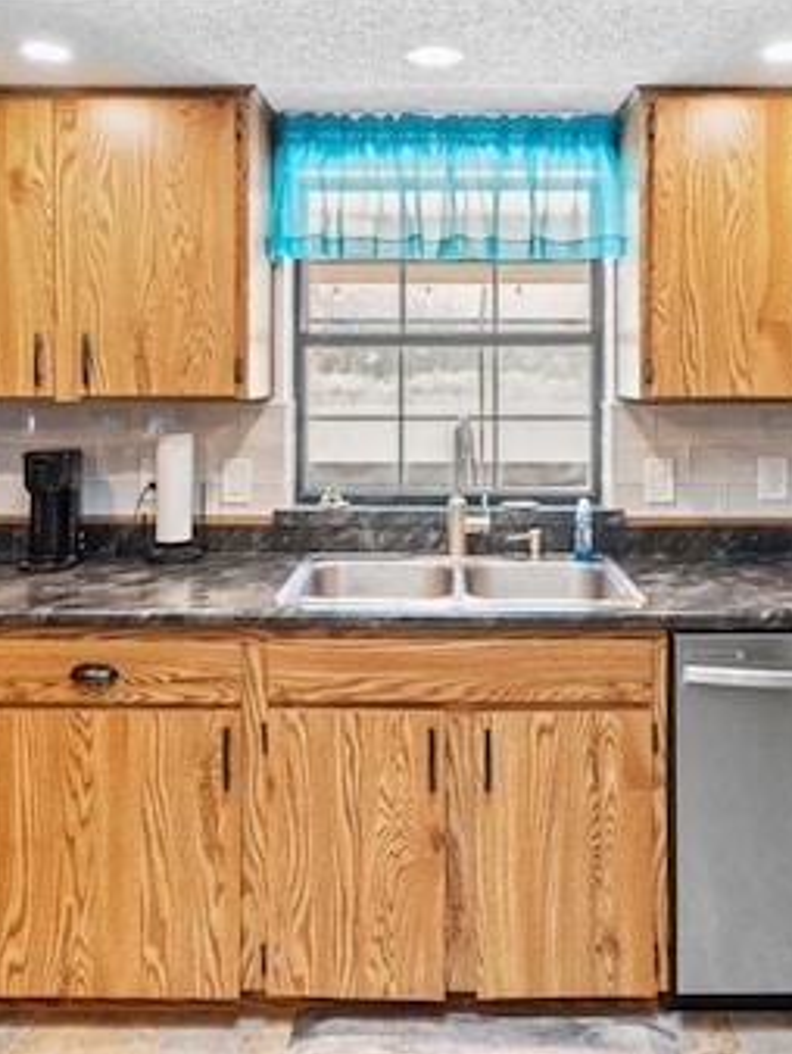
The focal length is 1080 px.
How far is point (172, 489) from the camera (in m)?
2.768
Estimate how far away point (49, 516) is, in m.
2.703
